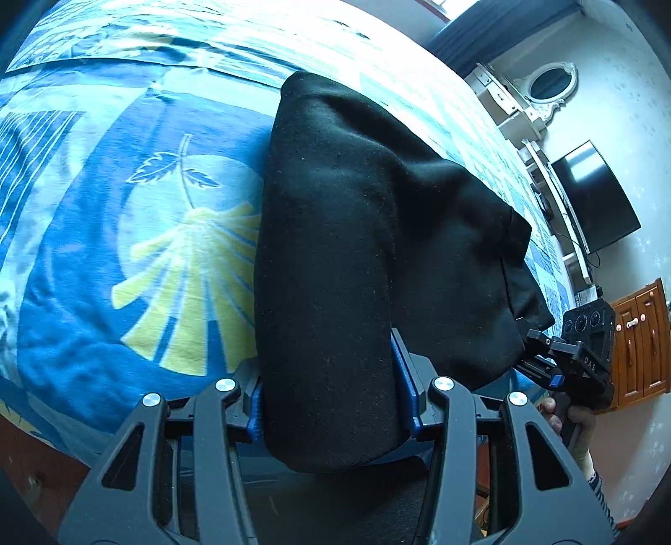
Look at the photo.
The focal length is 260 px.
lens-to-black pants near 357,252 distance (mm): 98
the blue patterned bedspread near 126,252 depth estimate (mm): 102
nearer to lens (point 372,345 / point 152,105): point 372,345
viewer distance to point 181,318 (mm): 108
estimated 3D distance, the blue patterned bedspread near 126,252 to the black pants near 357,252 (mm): 117
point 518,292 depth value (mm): 245
